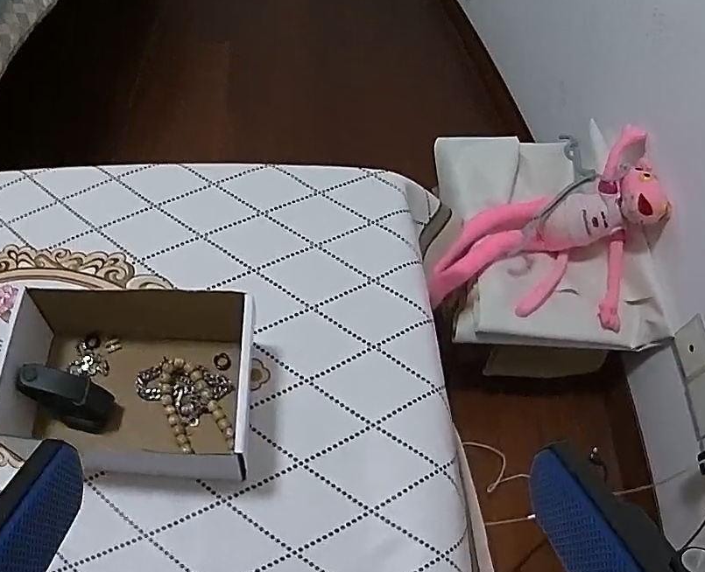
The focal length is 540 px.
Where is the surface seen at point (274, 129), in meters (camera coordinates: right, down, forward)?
(-0.182, -0.374, 1.246)

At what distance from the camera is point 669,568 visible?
6.7 centimetres

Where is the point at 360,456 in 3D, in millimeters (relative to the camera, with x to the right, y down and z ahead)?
(7, 127, 391)

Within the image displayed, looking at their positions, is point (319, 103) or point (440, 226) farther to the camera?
point (319, 103)

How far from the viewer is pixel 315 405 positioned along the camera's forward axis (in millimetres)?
410

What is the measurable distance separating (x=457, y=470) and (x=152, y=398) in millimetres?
244

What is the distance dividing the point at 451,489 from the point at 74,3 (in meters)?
1.95

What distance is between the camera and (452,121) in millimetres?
1357

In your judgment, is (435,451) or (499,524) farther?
(499,524)

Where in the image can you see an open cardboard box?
(236, 380)

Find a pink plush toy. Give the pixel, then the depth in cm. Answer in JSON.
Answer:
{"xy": [564, 231], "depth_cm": 83.5}

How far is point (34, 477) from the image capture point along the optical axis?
0.08 m

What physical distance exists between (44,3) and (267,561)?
3.398ft

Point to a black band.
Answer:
(66, 393)

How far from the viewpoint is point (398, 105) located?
1358 millimetres

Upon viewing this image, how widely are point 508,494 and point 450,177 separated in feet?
1.82

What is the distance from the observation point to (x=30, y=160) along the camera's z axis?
110.0 centimetres

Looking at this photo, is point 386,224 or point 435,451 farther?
point 386,224

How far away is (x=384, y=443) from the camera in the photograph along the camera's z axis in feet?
1.31

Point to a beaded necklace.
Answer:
[173, 411]

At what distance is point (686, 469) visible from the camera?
0.69 metres
